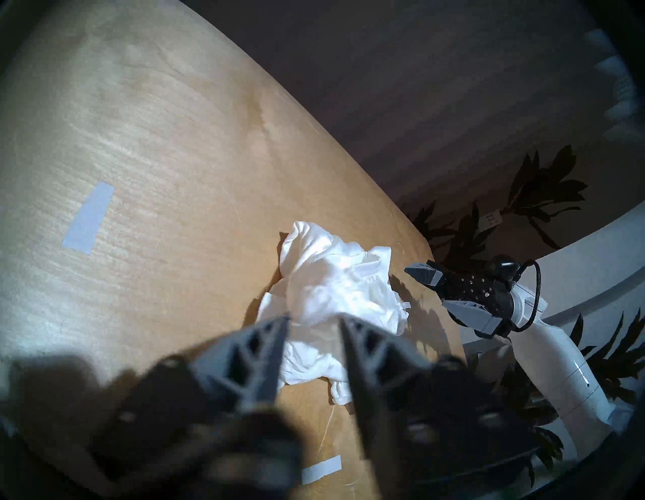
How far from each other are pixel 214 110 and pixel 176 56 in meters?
0.075

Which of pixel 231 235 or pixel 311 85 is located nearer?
pixel 231 235

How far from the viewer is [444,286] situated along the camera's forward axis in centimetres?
35.9

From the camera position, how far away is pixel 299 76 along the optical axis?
2.810ft

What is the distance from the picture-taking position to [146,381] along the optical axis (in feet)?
0.213

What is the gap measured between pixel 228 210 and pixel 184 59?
18.1 centimetres

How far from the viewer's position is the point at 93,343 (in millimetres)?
89

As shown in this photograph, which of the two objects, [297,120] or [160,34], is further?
[297,120]

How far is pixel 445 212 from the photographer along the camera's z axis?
132.2cm

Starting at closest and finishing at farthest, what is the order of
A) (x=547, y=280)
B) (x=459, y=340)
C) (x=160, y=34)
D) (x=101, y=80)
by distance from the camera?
(x=101, y=80), (x=160, y=34), (x=459, y=340), (x=547, y=280)

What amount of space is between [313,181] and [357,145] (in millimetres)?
884

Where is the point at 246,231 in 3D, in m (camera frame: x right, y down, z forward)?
(-0.058, -0.014, 0.197)

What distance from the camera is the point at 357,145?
1.103m

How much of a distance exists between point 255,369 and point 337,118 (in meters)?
1.100

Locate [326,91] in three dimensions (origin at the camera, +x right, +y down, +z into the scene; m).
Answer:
(0.032, -0.612, 0.908)

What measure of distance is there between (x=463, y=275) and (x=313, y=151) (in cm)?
29.8

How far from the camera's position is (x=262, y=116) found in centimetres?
29.5

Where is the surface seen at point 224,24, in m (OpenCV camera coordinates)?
(-0.309, -0.737, 0.673)

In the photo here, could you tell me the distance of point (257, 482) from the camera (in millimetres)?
41

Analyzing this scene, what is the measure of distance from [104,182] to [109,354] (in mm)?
94

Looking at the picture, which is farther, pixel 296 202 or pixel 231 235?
pixel 296 202

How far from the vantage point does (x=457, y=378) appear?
0.219 feet

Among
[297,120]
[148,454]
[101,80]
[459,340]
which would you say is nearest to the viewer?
[148,454]
